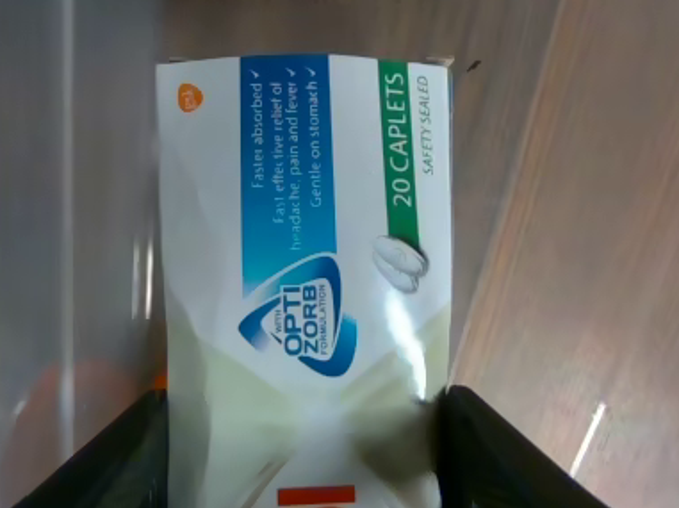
- I want to know the distance between the gripper fingertips and the white Panadol box @ (305,138). A rough figure will do. Say it as you would aloud.
- Forty-six millimetres
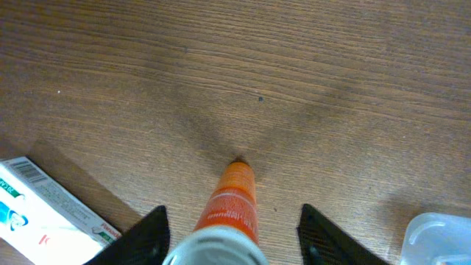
- I want to know the distance between the gripper fingertips and the white Panadol box @ (59,234). A rough figure will do. Say it as you would aloud.
- One hundred seventy-seven millimetres
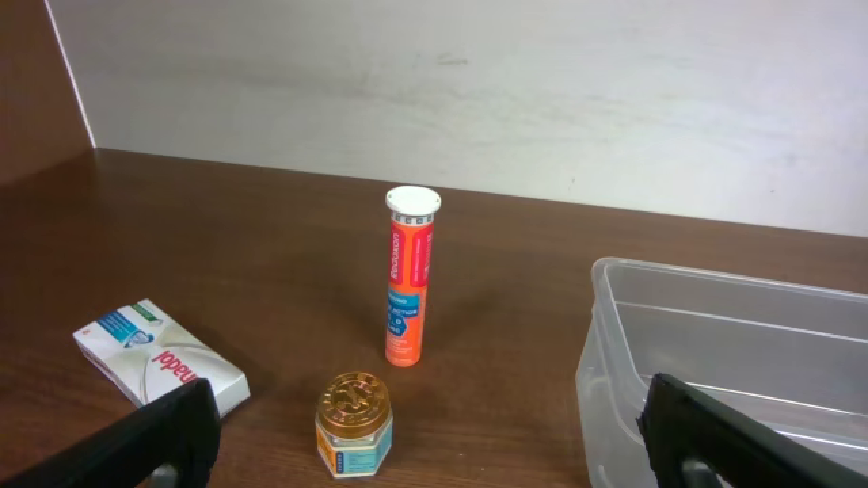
- I want to know the distance between the gripper fingertips and the gold-capped jar @ (354,408). A rough figure will do. Say it as you would aloud.
- One hundred fifty-nine millimetres
